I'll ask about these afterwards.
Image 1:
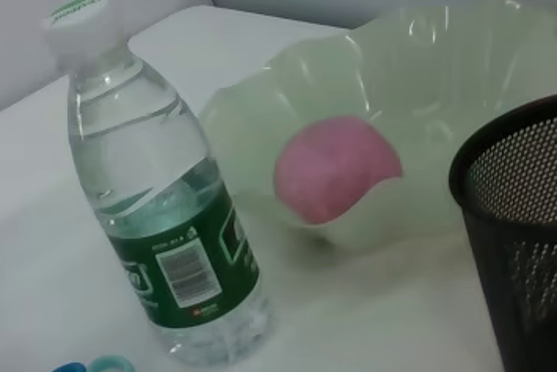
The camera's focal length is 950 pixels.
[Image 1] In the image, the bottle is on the left.
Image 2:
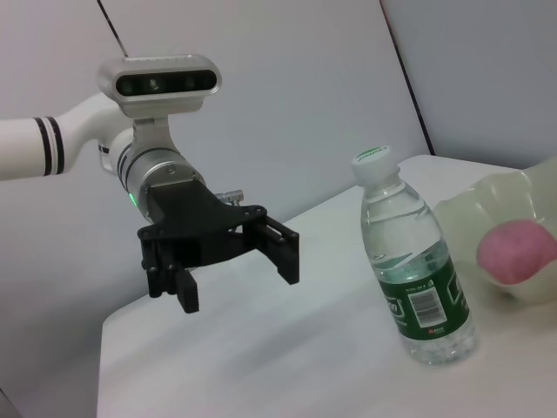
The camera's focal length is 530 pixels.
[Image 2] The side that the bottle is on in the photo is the right.
